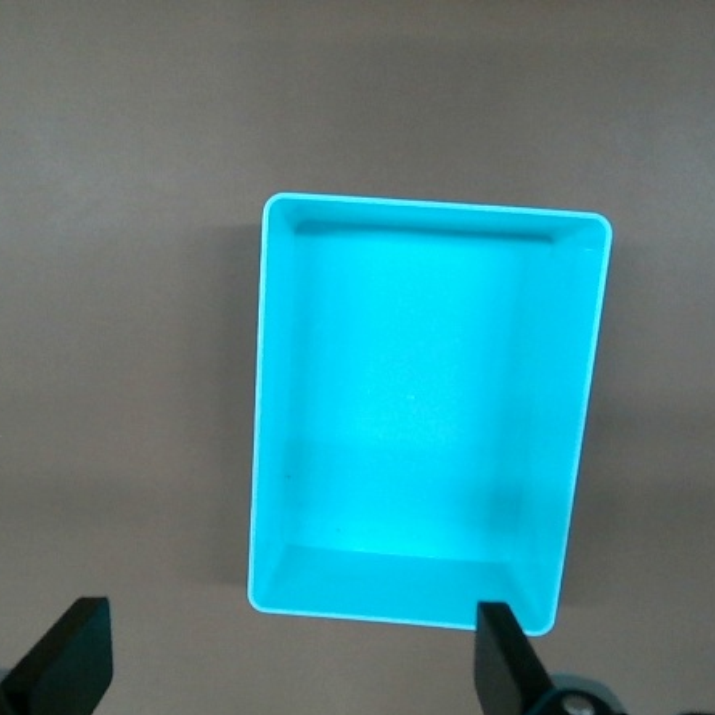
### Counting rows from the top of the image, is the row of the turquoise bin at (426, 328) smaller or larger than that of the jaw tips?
Smaller

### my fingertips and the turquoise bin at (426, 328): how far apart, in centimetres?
Roughly 40.2 centimetres

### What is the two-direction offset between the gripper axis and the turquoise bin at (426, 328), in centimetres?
Right by 9.0 centimetres, up by 6.7 centimetres

